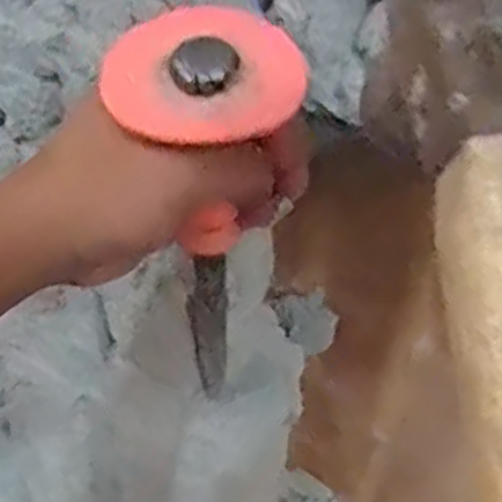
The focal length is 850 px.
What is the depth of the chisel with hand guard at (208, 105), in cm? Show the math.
Opposite edges: (299, 47), (202, 389)
Real span ≈ 17.0 cm
Span in pixels = √((299 − 202)² + (389 − 47)²) = 355 px
Distance from the camera = focal length × real span ÷ span in pixels = 850 × 17.0 ÷ 355 = 40.7 cm
